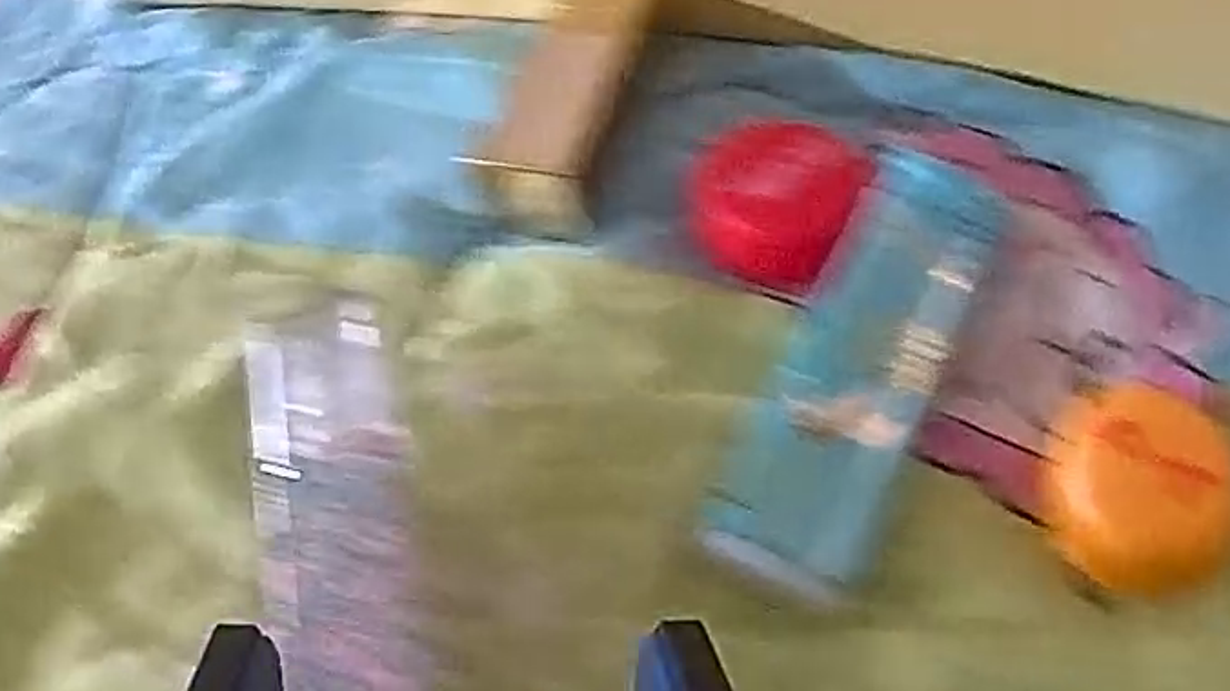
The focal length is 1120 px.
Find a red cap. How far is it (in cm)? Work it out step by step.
Pixel: (776, 190)
Edge pixels: (696, 160), (843, 234)
Apparent size = √((843 - 696)² + (234 - 160)²) = 165 px
Actual size ≈ 2.8 cm
Depth = focal length · actual size / apparent size = 1120 · 2.8 / 165 = 19.0 cm
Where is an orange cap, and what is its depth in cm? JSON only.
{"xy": [1150, 493], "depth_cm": 13.4}
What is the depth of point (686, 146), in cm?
20.5
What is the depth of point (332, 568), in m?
0.15
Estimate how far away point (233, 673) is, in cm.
10.9
